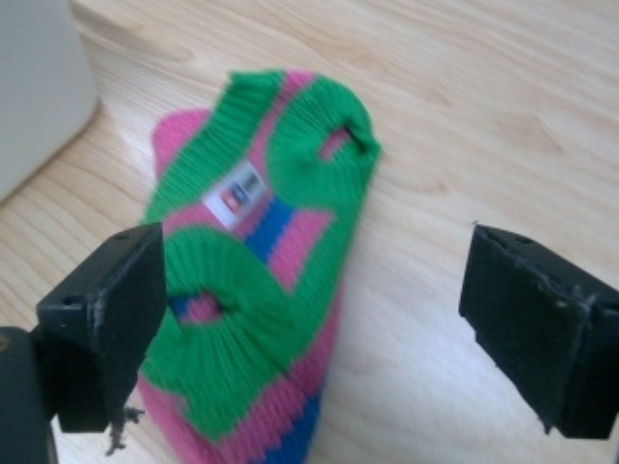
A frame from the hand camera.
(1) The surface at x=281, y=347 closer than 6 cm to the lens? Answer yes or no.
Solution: no
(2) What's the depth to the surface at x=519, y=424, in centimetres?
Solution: 18.2 cm
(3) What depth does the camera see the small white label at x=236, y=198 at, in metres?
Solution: 0.162 m
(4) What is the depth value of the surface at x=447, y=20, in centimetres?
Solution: 29.5 cm
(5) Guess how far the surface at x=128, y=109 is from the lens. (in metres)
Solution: 0.231 m
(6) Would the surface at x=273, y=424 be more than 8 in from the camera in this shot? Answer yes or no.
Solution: no
